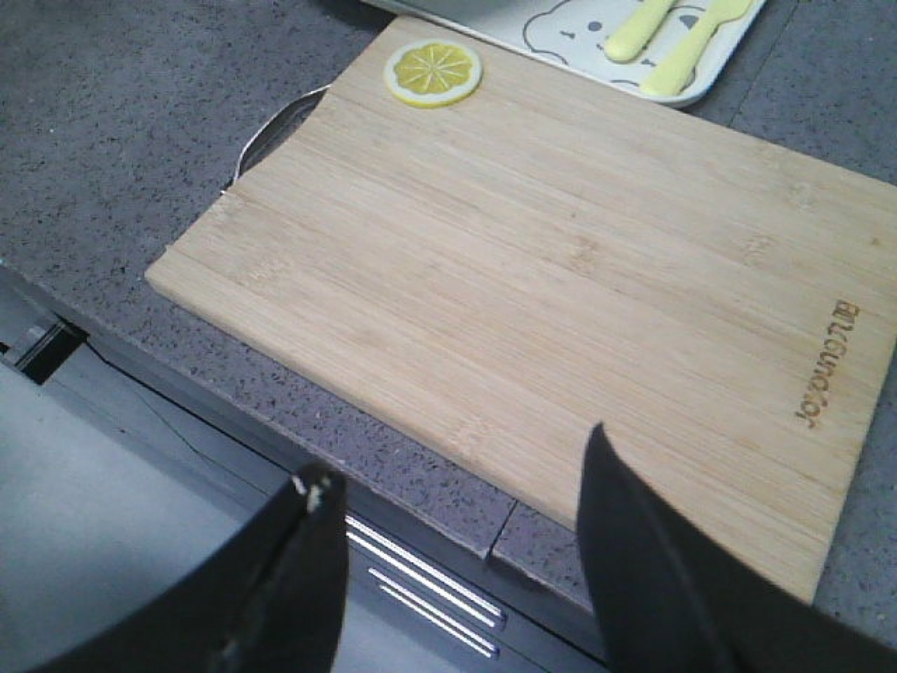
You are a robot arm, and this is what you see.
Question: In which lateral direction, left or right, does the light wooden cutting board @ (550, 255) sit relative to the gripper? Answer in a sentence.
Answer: To line up with the light wooden cutting board, the gripper must shift right.

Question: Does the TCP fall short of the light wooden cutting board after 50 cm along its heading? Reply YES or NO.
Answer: NO

